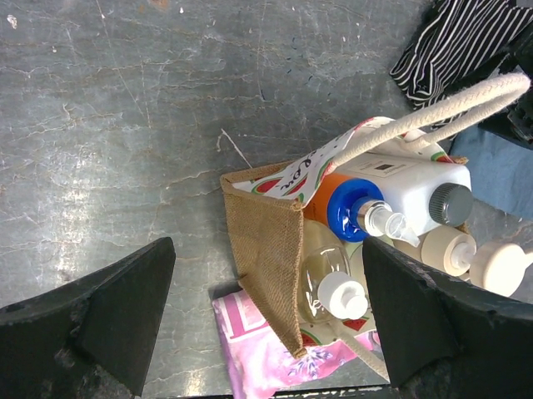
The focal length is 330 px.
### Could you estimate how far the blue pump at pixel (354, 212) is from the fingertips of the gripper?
Approx. 13.3cm.

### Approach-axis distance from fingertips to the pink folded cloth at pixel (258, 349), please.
Approx. 2.3cm.

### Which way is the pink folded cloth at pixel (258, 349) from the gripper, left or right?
Left.

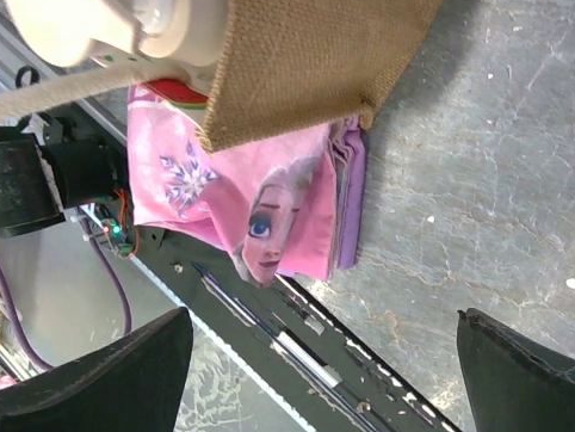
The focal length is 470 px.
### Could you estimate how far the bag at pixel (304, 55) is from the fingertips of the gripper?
Approx. 13.2cm.

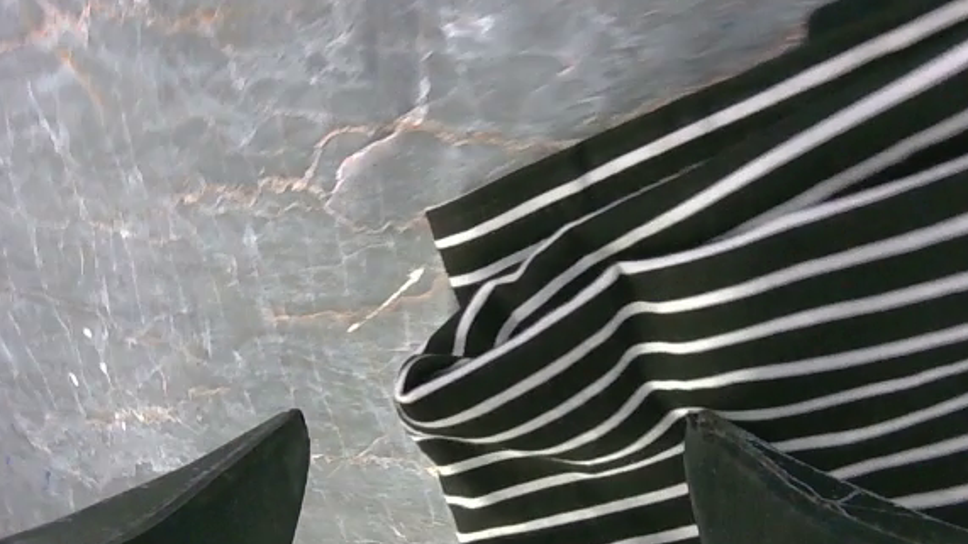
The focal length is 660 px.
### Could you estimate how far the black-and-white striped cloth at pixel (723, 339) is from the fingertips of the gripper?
Approx. 5.3cm.

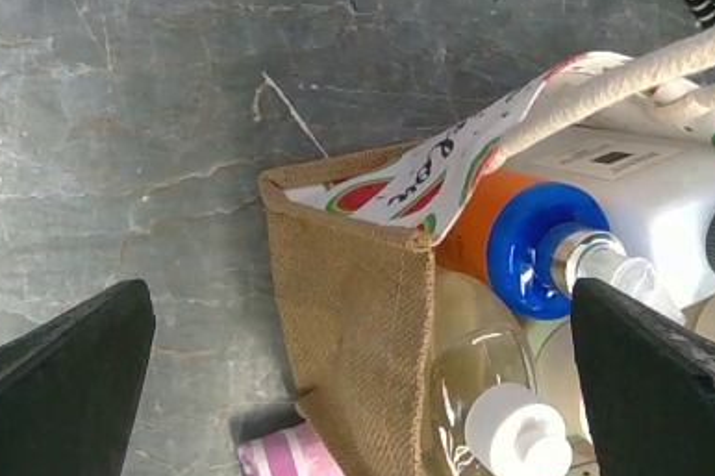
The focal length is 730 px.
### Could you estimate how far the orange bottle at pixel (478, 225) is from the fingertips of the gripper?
Approx. 14.6cm.

